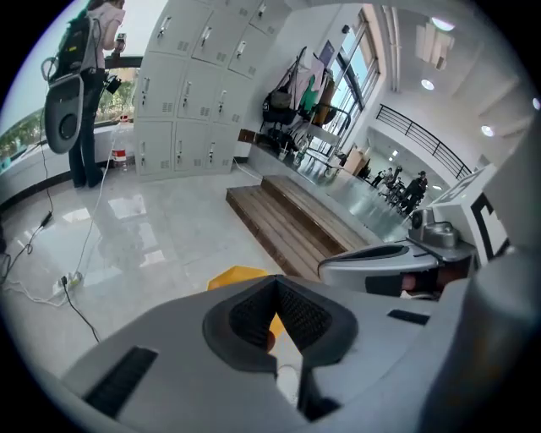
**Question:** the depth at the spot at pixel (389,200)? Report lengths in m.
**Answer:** 3.232 m.

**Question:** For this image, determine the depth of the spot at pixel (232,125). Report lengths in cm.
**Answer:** 102.7 cm.

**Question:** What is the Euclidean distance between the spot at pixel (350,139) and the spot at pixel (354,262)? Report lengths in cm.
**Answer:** 616.2 cm.

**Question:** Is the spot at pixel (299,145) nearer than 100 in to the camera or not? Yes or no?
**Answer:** Yes.

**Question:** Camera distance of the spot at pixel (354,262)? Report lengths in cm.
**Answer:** 9.5 cm.

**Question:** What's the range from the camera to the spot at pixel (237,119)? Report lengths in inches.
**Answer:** 40.0 in.

